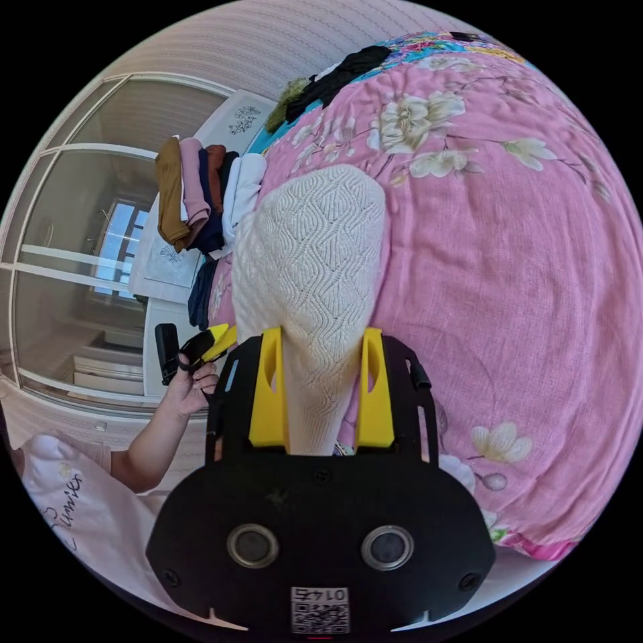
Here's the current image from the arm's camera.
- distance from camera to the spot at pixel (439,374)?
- 11.6 centimeters
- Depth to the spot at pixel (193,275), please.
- 106.7 centimeters
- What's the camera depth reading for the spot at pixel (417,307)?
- 13.4 centimeters
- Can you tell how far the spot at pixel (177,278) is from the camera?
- 101.3 centimeters
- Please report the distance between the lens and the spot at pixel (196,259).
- 104.5 centimeters
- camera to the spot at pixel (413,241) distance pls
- 14.0 centimeters
